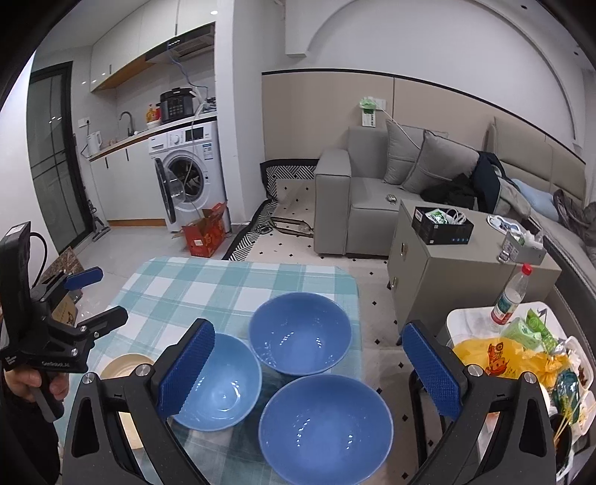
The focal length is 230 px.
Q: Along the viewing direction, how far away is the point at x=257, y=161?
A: 1.647 meters
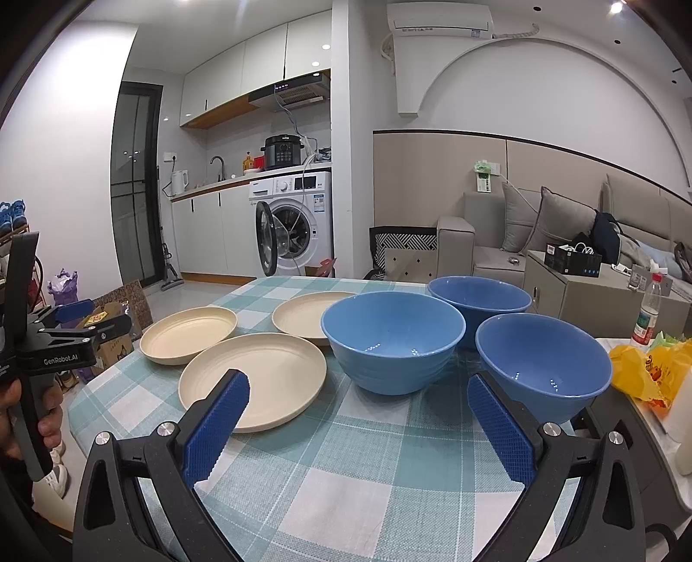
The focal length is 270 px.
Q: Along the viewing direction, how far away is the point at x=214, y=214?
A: 1.926 meters
